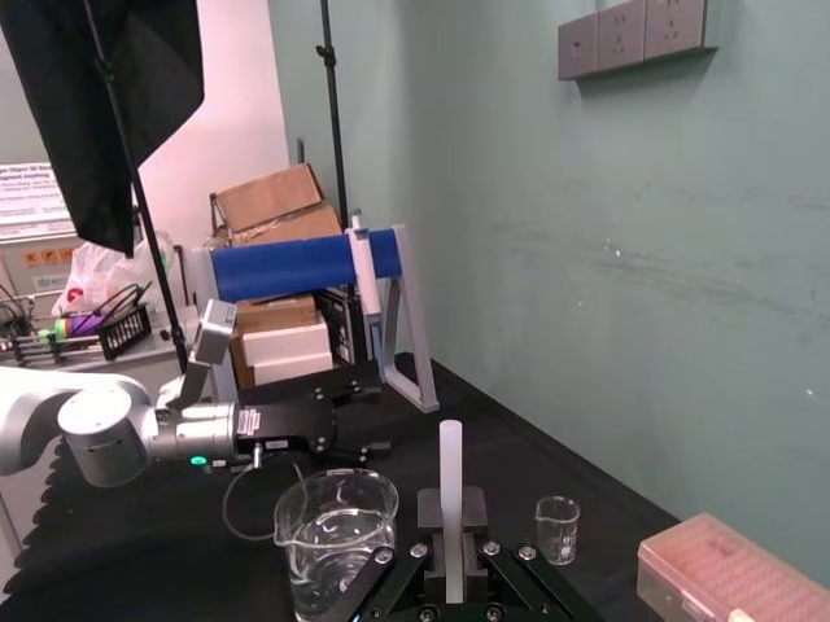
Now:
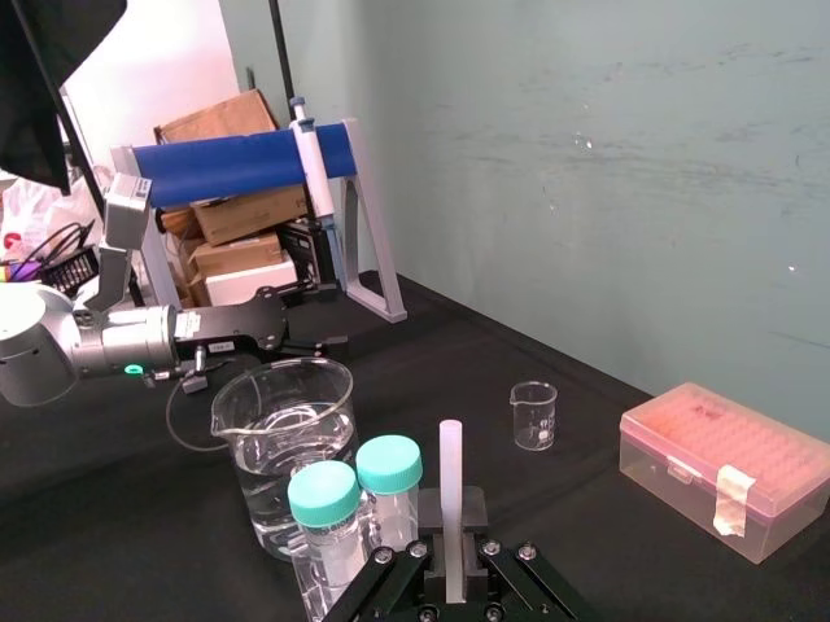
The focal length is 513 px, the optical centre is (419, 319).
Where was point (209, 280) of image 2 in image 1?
[246, 337]
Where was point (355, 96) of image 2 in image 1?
[399, 178]
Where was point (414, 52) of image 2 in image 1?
[457, 148]
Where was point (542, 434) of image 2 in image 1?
[564, 550]
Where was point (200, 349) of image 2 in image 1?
[258, 446]
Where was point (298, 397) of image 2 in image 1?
[347, 503]
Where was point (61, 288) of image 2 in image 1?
[115, 344]
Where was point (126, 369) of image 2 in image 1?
[192, 460]
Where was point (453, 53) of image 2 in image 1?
[493, 155]
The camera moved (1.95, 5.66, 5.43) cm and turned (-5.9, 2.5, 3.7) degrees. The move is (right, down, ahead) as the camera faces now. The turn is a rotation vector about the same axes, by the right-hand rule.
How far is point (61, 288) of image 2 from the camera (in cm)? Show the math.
Same point in image 1: (115, 344)
Lens distortion: small
With the camera's turn undone = (115, 344) rotated by (5.9, -2.5, -3.7) degrees = (85, 312)
Shift in x = 85 - 61 = 24 px
Pixels from centre = 85 - 419 = -334 px
Depth = (focal length * move right - pixels from centre * move ahead) / shift = (513 * 1.95 - (-334) * 5.43) / 24 = (1000.35 - (-1813.62)) / 24 = 2813.97 / 24 = 117.2 cm
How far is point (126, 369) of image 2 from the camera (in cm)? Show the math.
Same point in image 1: (192, 460)
Lens distortion: small
With the camera's turn undone = (192, 460) rotated by (5.9, -2.5, -3.7) degrees = (179, 422)
Shift in x = 179 - 126 = 53 px
Pixels from centre = 179 - 419 = -240 px
Depth = (focal length * move right - pixels from centre * move ahead) / shift = (513 * 1.95 - (-240) * 5.43) / 53 = (1000.35 - (-1303.2)) / 53 = 2303.55 / 53 = 43.5 cm
